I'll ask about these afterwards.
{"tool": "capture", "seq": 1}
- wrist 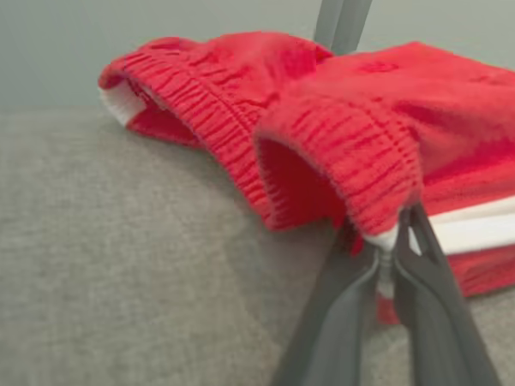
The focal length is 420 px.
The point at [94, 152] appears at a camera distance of 0.177 m.
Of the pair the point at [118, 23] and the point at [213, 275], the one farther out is the point at [118, 23].
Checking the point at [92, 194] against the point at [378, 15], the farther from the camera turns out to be the point at [378, 15].
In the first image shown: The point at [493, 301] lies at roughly 0.136 m from the camera.
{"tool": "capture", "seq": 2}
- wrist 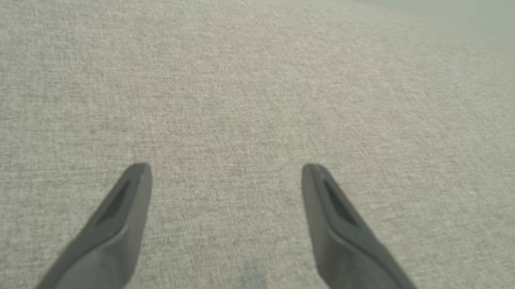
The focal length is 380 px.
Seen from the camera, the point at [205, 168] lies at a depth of 0.151 m.
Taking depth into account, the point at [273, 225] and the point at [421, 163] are 0.100 m apart.
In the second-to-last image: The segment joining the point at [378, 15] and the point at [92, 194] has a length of 0.427 m.
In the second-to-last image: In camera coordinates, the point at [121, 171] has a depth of 0.171 m.
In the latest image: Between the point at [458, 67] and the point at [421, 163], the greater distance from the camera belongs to the point at [458, 67].
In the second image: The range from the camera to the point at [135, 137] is 0.150 m.
